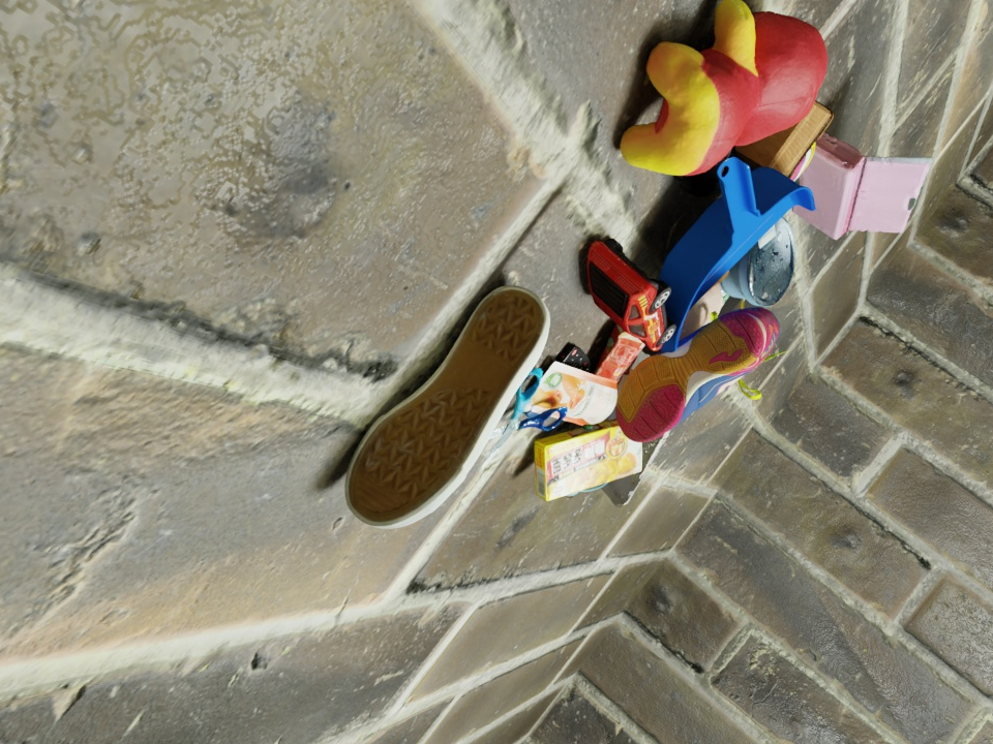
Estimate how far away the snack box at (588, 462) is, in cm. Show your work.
Edges: (535, 473), (643, 447)
True size across the view ≈ 14.0 cm
Apparent size = √((643 - 535)² + (473 - 447)²) = 111 px
Focal length ≈ 950 px
Depth = focal length × true size / apparent size = 950 × 14.0 / 111 = 119.8 cm
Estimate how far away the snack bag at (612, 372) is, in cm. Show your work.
Edges: (635, 335), (595, 423)
True size across the view ≈ 11.7 cm
Apparent size = √((635 - 595)² + (423 - 335)²) = 97 px
Depth = focal length × true size / apparent size = 950 × 11.7 / 97 = 114.6 cm
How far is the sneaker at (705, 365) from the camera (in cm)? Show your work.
Edges: (617, 423), (771, 312)
True size across the view ≈ 23.0 cm
Apparent size = √((771 - 617)² + (423 - 312)²) = 190 px
Depth = focal length × true size / apparent size = 950 × 23.0 / 190 = 115.0 cm
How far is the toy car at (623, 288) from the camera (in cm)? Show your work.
Edges: (583, 255), (673, 335)
True size across the view ≈ 12.3 cm
Apparent size = √((673 - 583)² + (335 - 255)²) = 120 px
Depth = focal length × true size / apparent size = 950 × 12.3 / 120 = 97.4 cm
